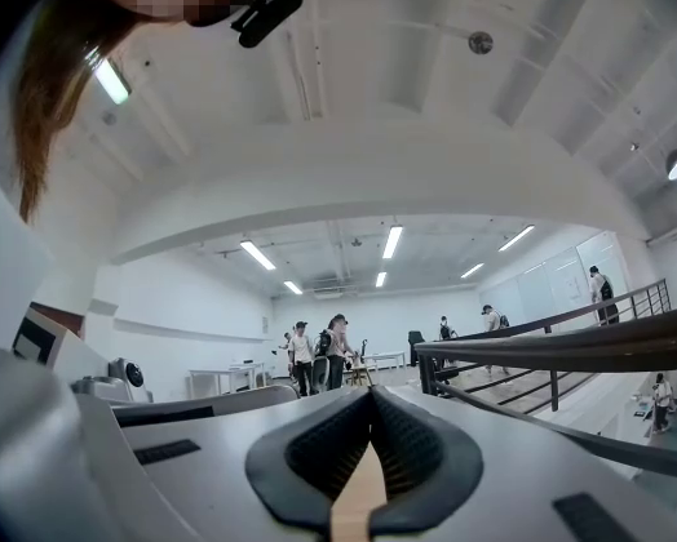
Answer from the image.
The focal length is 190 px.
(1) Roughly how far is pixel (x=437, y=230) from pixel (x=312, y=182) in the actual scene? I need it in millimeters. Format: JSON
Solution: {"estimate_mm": 3572}
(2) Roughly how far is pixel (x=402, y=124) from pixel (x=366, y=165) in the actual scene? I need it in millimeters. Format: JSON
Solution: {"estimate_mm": 913}
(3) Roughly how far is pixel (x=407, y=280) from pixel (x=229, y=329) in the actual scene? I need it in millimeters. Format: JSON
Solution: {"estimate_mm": 5207}
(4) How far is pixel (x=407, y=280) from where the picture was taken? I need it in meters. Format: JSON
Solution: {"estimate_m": 5.960}
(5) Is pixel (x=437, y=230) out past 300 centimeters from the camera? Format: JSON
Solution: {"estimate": true}
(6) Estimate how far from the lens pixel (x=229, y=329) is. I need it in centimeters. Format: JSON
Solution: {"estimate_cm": 439.4}
